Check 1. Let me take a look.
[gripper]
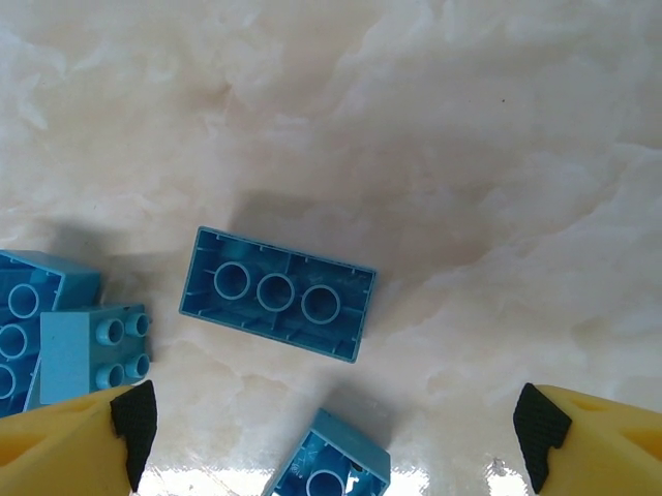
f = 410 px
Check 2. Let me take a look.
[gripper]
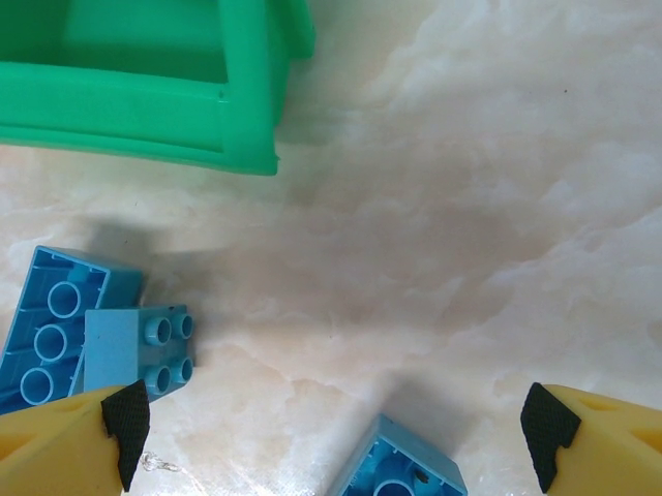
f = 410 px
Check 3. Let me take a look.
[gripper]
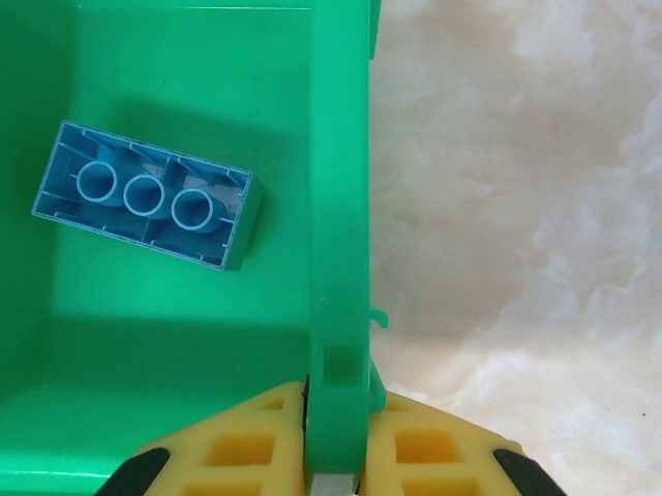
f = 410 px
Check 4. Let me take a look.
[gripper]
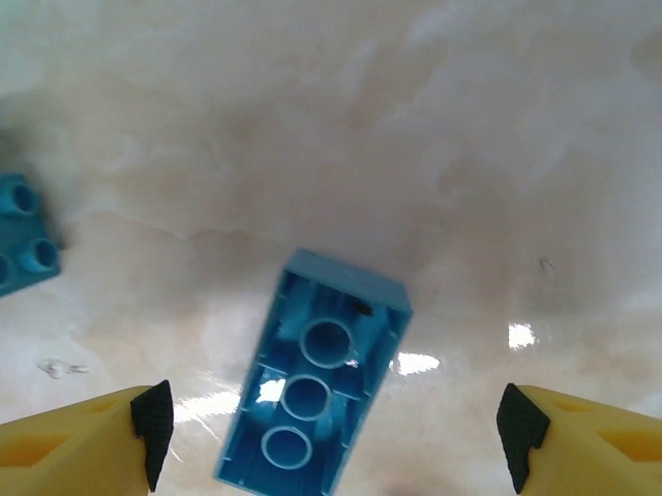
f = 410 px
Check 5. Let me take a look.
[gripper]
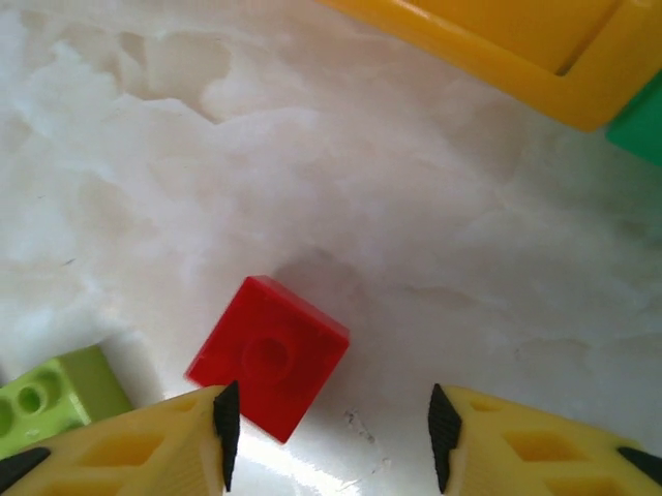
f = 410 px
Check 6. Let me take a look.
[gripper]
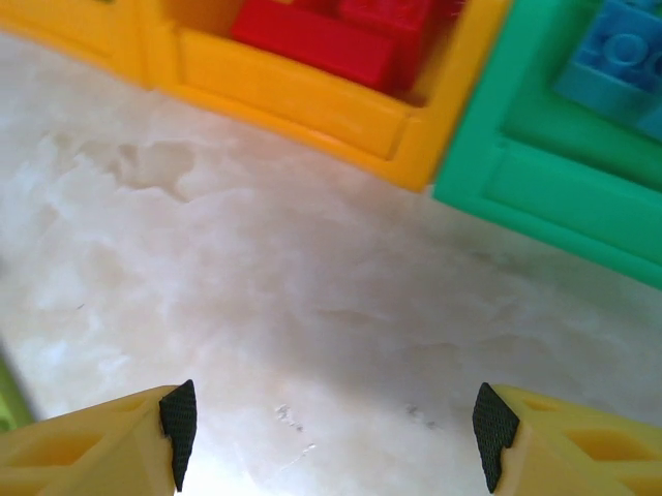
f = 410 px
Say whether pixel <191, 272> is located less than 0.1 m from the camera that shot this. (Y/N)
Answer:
N
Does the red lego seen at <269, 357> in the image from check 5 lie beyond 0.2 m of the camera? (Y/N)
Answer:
N
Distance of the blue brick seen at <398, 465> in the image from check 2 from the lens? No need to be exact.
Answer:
0.13 m
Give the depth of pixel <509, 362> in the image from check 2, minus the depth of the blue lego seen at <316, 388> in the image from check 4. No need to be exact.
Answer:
0.04 m
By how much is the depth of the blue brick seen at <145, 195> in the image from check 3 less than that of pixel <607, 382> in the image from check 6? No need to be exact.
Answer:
0.02 m
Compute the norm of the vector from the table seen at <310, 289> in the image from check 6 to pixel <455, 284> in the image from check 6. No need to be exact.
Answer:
0.06 m
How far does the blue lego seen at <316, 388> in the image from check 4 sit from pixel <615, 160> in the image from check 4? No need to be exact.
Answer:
0.10 m
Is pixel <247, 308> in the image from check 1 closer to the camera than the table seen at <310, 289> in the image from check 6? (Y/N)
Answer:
Y
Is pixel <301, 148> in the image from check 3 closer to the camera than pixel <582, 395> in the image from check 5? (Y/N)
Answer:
N
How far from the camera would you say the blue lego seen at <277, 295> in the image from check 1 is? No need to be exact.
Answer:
0.14 m
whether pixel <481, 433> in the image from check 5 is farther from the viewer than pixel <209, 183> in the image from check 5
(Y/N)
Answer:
N
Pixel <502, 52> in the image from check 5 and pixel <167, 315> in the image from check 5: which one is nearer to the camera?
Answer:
pixel <502, 52> in the image from check 5
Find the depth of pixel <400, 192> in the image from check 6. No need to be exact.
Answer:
0.18 m
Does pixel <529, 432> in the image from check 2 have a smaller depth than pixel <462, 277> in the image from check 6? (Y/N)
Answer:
Y
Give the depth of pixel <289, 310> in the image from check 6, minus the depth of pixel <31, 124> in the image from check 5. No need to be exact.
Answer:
0.04 m
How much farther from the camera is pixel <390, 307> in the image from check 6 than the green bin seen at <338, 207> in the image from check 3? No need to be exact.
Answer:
0.10 m
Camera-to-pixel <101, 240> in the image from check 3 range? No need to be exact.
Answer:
0.15 m
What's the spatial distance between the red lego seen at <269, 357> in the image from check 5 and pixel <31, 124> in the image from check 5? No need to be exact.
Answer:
0.11 m
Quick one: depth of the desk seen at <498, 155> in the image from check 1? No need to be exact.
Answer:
0.15 m
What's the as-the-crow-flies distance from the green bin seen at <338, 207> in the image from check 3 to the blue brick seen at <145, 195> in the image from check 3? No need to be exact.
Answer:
0.09 m
